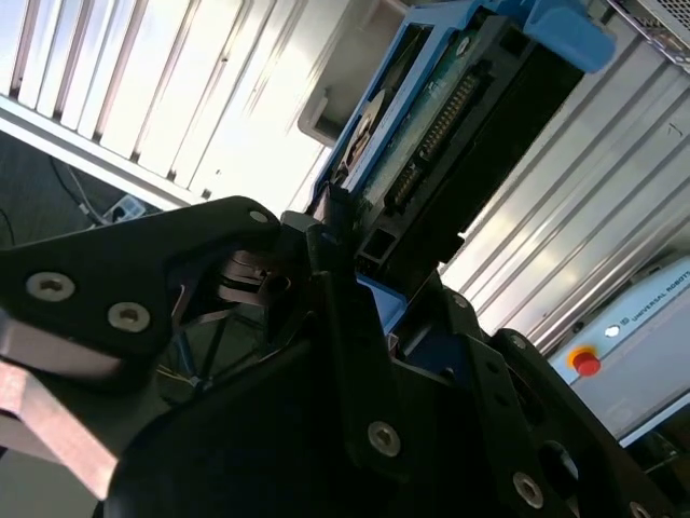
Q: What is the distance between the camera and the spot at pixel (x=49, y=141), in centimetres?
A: 42.8 cm
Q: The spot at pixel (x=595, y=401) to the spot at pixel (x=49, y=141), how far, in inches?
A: 28.9 in
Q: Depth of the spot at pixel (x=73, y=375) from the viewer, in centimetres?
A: 6.6 cm
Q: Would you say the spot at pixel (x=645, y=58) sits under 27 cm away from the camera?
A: no
